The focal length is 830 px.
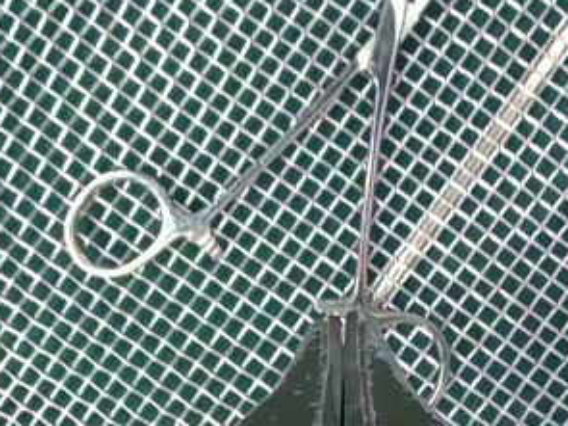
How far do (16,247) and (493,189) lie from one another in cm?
12.4

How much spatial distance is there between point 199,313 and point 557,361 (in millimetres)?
94

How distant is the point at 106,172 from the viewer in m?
0.219

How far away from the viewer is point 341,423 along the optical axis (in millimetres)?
97

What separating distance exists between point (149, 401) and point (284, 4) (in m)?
0.108

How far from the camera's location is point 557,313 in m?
0.208

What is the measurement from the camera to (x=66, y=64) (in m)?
0.219

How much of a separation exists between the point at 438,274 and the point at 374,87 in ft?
0.165

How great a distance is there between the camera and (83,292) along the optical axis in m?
0.221

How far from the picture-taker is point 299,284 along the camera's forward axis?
0.214 m

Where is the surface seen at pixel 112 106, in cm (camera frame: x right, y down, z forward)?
(-4.3, -2.7, 21.8)

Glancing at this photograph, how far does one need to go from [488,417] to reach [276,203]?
78mm

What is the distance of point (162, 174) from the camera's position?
21.7 cm

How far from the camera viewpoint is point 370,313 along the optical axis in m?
0.211

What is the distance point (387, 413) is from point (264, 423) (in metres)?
0.014

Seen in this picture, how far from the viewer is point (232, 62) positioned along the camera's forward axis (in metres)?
0.215

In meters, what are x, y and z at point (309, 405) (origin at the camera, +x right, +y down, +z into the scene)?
(0.003, 0.023, 0.100)

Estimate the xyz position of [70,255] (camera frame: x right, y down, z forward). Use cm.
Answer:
(-5.5, 1.1, 22.0)
